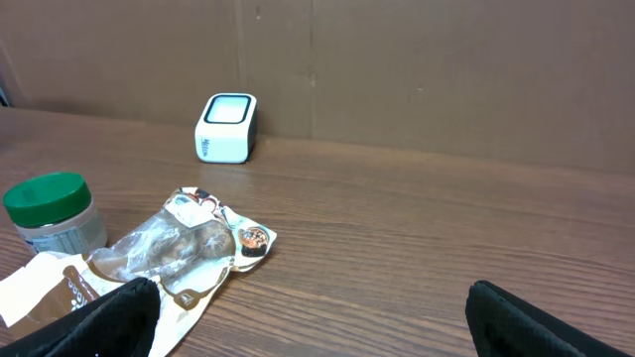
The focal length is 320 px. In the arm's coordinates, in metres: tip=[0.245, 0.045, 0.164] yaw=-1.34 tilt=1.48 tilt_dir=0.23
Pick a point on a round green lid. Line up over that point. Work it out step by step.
Round green lid: pixel (45, 199)
Going straight down, the gripper lands: below the picture
Error right in the picture ≈ -0.254 m
Error up in the picture ≈ 0.180 m
Picture right, in the arm's axes = (cos(yaw), sin(yaw)) = (cos(-1.34), sin(-1.34)) = (0.229, -0.973)
Picture up, in the arm's axes = (-sin(yaw), cos(yaw)) = (0.973, 0.229)
Move = error right × picture right + error up × picture up = -0.254 × (0.229, -0.973) + 0.180 × (0.973, 0.229) = (0.117, 0.288) m
Target = tip + move = (0.245, 0.045) + (0.117, 0.288) = (0.362, 0.333) m
Distance to move = √(0.117² + 0.288²) = 0.311 m
Lined up already (within 0.02 m)? 0.311 ≥ 0.02, so no
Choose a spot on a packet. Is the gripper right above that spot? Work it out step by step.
Packet: pixel (196, 242)
Going straight down, the gripper lands: below the picture
Error right in the picture ≈ -0.120 m
Error up in the picture ≈ 0.184 m
Picture right, in the arm's axes = (cos(yaw), sin(yaw)) = (cos(-1.34), sin(-1.34)) = (0.229, -0.973)
Picture up, in the arm's axes = (-sin(yaw), cos(yaw)) = (0.973, 0.229)
Move = error right × picture right + error up × picture up = -0.120 × (0.229, -0.973) + 0.184 × (0.973, 0.229) = (0.152, 0.159) m
Target = tip + move = (0.245, 0.045) + (0.152, 0.159) = (0.397, 0.204) m
Distance to move = √(0.152² + 0.159²) = 0.220 m
Lined up (within 0.02 m)? 0.220 ≥ 0.02, so no
